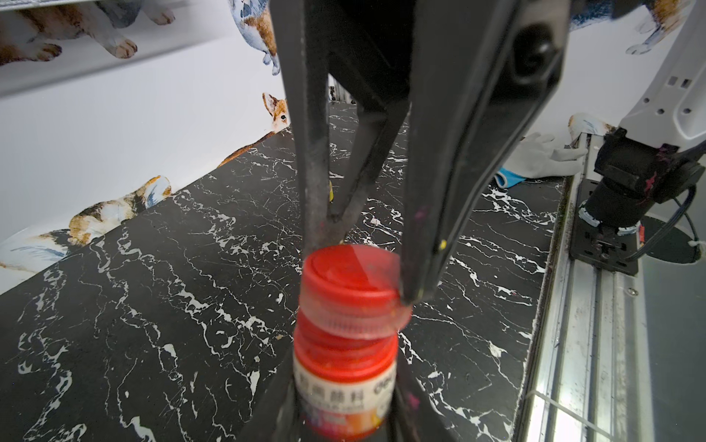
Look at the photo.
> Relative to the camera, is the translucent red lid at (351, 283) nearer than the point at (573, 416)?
yes
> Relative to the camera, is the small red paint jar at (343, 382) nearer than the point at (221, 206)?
yes
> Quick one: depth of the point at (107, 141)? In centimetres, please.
approx. 48.6 cm
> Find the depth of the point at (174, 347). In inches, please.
approx. 12.6 in
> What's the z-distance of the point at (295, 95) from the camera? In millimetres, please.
approx. 72 mm
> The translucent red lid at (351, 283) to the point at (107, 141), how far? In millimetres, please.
approx. 651 mm
